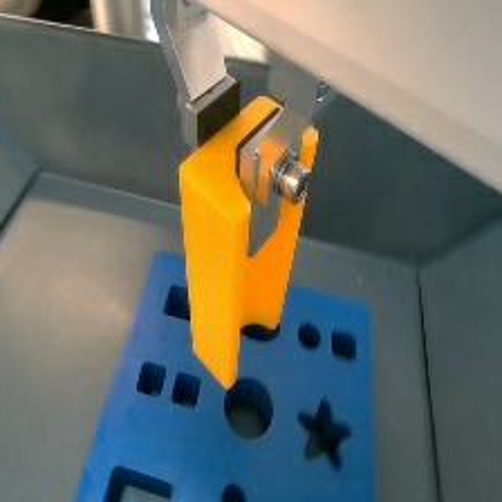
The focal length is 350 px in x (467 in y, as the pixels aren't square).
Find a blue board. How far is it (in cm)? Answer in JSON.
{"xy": [272, 473], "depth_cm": 28.2}
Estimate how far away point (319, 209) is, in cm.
44.0
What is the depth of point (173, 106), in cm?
41.0
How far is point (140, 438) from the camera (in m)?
0.292
